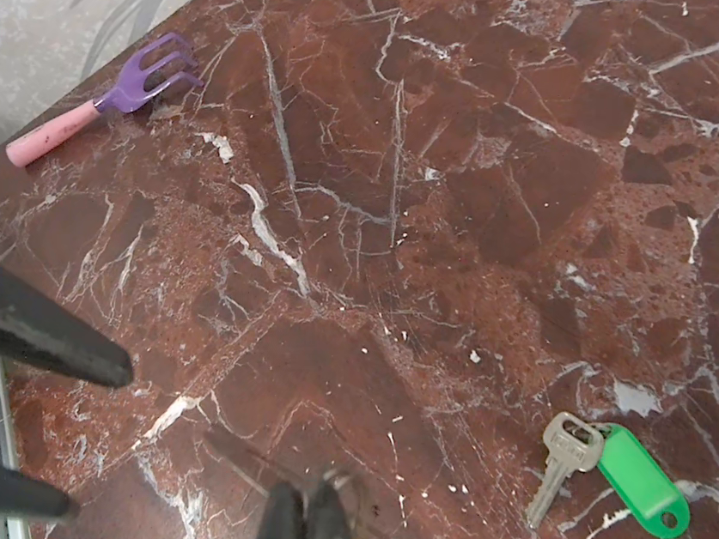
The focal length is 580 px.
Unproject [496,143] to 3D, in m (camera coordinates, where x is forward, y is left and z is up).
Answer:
(0.404, -0.092, 0.083)

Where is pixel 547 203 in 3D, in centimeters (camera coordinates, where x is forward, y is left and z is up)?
(37.5, -11.5, 4.1)

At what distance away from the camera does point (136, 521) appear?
1.197ft

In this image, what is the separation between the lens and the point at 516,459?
322 millimetres

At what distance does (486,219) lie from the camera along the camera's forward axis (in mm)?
382

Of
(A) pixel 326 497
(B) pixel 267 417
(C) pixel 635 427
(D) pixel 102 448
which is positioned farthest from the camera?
(D) pixel 102 448

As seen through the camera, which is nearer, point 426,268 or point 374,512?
point 374,512

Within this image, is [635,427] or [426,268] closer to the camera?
[635,427]

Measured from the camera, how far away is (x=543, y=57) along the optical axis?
0.42 metres

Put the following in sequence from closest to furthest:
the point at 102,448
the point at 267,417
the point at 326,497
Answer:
the point at 326,497 → the point at 267,417 → the point at 102,448

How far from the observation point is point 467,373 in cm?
34.6

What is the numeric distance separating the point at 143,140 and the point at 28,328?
1.469 feet

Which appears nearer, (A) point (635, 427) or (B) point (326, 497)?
(B) point (326, 497)

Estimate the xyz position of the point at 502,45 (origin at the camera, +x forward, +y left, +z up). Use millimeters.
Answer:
(440, -107, 162)

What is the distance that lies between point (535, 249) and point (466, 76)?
0.478ft

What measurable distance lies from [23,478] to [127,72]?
0.51 m

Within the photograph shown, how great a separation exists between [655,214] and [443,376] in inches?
5.88

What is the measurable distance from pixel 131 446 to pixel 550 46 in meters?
0.39

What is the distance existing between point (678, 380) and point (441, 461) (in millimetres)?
123

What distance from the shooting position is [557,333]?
341 millimetres

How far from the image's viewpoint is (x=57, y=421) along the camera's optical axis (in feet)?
1.35

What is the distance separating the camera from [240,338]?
398mm

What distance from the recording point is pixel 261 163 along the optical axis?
1.510 feet
